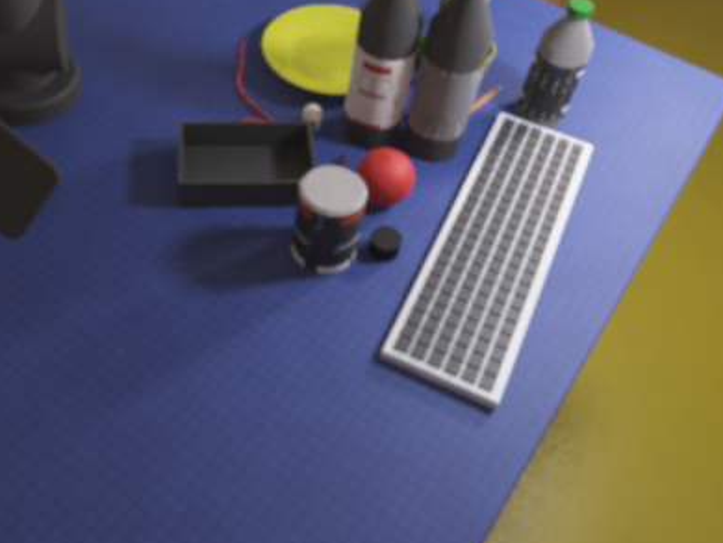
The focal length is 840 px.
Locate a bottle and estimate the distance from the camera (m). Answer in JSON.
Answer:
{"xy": [453, 62], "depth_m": 0.972}

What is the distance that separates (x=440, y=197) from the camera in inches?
42.04

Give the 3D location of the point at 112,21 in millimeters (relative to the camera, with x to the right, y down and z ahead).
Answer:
(-368, -370, 1196)

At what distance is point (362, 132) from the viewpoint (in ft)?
3.539

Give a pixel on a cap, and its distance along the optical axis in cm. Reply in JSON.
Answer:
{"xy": [384, 243], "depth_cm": 97.8}

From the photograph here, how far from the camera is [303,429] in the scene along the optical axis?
850 mm

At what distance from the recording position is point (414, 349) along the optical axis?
906mm

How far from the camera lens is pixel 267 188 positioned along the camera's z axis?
3.252 feet

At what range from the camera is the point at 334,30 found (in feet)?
4.064

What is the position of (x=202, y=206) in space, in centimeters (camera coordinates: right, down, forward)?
(-19.2, -7.9, 100.2)

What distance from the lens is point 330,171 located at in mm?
918

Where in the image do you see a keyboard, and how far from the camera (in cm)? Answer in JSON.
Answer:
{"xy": [490, 262], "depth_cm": 99.2}

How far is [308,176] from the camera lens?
908 mm

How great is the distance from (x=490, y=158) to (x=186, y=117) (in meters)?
0.403
